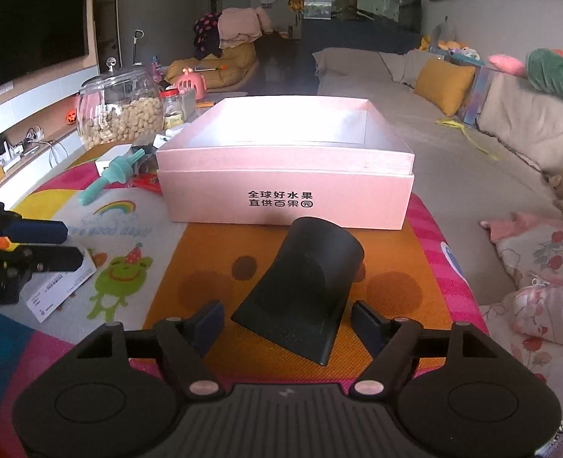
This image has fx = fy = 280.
[INFO] viewer distance to the colourful play mat seen at (208, 271): 0.19 m
[INFO] depth order the sofa seen at (414, 133) vs the spot at (307, 8) - farther: the spot at (307, 8)
[INFO] 3D dist the colourful play mat seen at (208, 271) to the sofa seen at (414, 133): 0.73 m
